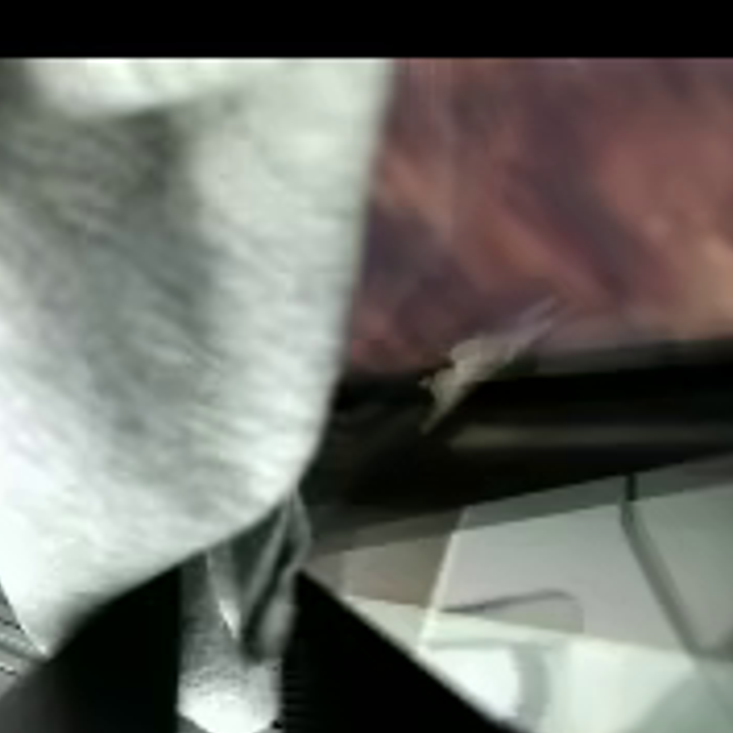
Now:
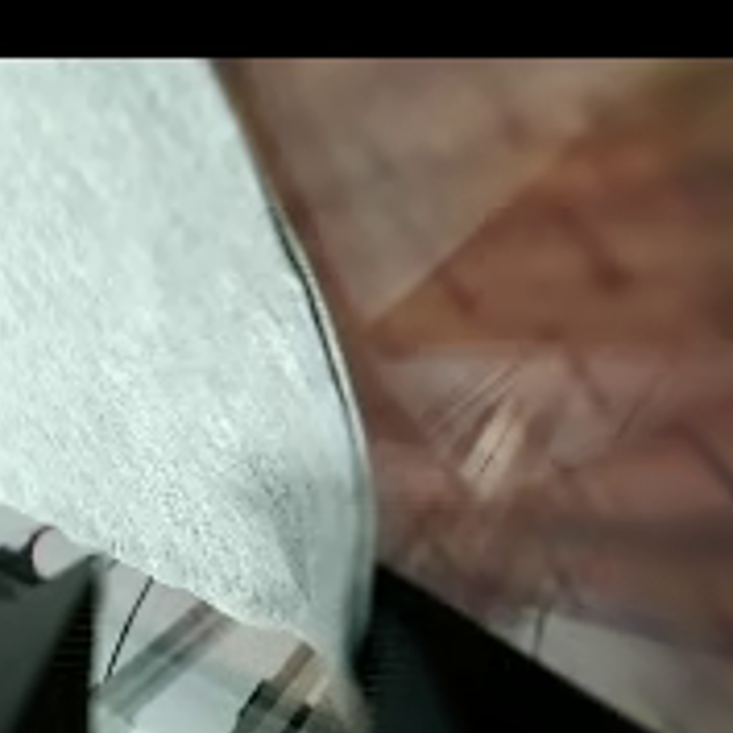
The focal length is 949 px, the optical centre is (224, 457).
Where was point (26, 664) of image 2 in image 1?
on the gripper
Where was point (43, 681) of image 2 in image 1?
on the gripper
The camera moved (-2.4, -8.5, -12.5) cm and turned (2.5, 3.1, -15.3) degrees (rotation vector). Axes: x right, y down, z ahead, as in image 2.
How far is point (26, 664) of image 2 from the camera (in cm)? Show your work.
Same point in image 1: it moves with the camera, so can't triangulate
Estimated depth ≈ 14.6 cm
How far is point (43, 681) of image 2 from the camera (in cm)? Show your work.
Same point in image 1: it moves with the camera, so can't triangulate
Estimated depth ≈ 15.1 cm
